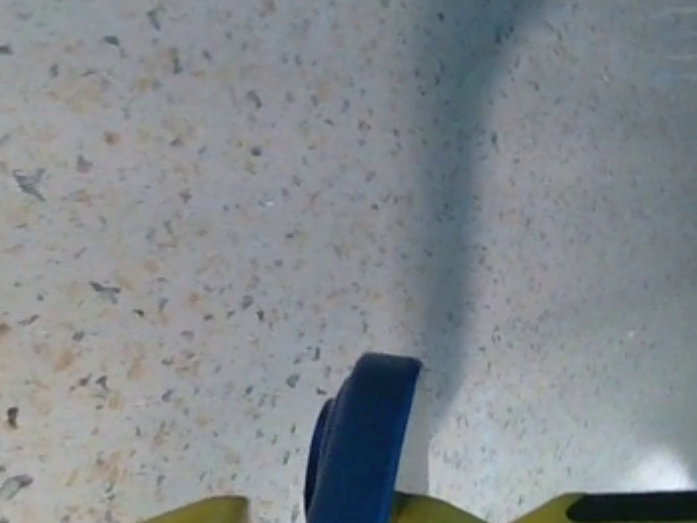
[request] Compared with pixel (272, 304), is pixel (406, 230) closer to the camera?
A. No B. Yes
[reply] A
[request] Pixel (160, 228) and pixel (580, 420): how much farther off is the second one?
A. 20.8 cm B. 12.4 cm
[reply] A
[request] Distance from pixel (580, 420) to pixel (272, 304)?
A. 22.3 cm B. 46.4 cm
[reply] A
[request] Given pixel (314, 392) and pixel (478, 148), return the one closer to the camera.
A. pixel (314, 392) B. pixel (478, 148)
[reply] A
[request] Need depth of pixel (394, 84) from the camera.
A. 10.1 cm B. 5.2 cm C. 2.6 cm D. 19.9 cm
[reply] D
